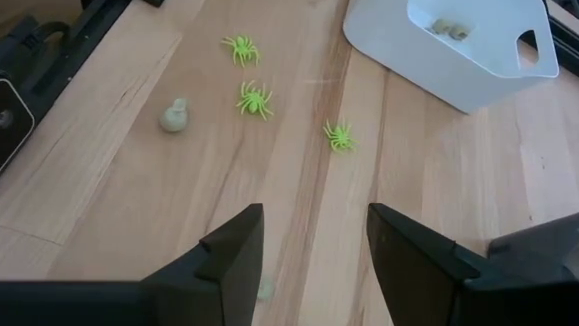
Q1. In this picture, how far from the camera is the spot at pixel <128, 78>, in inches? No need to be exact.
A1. 9 in

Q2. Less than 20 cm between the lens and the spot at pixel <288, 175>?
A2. no

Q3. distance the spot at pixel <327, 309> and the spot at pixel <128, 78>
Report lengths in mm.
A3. 203 mm

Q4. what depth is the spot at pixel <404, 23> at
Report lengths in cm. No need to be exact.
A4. 28 cm

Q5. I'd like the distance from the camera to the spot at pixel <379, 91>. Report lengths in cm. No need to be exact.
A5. 31 cm

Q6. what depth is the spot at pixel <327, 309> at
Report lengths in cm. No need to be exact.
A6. 21 cm

